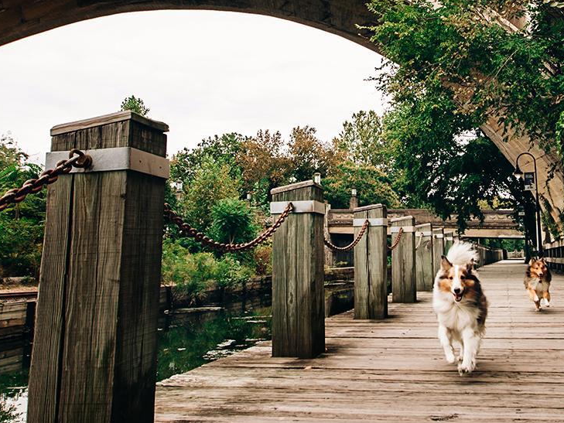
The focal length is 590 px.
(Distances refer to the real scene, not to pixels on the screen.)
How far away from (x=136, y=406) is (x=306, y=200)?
5.95 ft

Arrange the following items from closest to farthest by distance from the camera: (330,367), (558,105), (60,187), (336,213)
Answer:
(60,187) < (330,367) < (558,105) < (336,213)

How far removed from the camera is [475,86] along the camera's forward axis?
10266 mm

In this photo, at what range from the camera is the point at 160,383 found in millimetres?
3230

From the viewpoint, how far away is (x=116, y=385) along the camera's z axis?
206 cm

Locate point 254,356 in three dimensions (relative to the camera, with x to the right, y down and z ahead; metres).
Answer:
(-0.11, 0.87, 4.00)

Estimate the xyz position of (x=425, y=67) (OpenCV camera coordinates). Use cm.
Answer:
(277, -275, 1065)

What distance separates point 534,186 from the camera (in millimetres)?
13725

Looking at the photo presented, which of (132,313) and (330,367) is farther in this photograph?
(330,367)

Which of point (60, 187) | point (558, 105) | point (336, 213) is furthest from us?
point (336, 213)

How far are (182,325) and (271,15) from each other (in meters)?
9.43

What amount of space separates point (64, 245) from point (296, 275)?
1.91 meters

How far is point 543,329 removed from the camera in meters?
4.87

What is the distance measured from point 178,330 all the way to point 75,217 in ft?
34.5

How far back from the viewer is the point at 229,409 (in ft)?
9.17

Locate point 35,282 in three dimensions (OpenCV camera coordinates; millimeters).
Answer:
(-5617, 1488, 15809)

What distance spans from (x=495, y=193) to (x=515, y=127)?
967cm

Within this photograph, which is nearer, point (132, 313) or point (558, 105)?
point (132, 313)

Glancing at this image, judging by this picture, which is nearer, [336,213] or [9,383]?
[9,383]

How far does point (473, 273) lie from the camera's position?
360 centimetres

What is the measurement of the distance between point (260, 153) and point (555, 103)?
34.6m

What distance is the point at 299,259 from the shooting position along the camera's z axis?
368 cm

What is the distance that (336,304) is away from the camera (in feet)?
41.2
